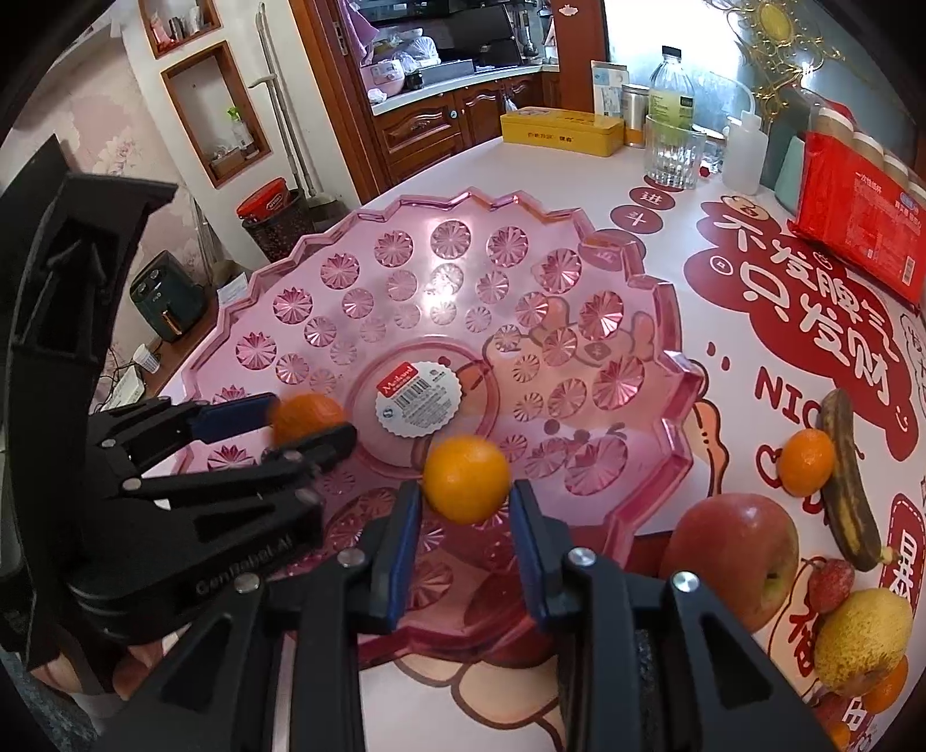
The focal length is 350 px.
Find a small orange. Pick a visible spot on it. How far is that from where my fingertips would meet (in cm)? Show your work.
Where the fingertips would meet: pixel (467, 495), depth ≈ 12.9 cm
Small orange: pixel (467, 476), depth ≈ 10.9 cm
Forward = object depth - fingertip depth = 10.9 - 12.9 = -2.0 cm
Right of the fingertips ≈ 0.0 cm
Down from the fingertips ≈ -1.2 cm
Total distance = sqrt(forward^2 + right^2 + down^2) = sqrt((-2.0)^2 + 0.0^2 + (-1.2)^2) = 2.3 cm
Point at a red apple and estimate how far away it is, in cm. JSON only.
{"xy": [738, 541], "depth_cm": 9.4}
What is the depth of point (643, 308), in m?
0.149
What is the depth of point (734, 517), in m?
0.102
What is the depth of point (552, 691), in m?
0.119
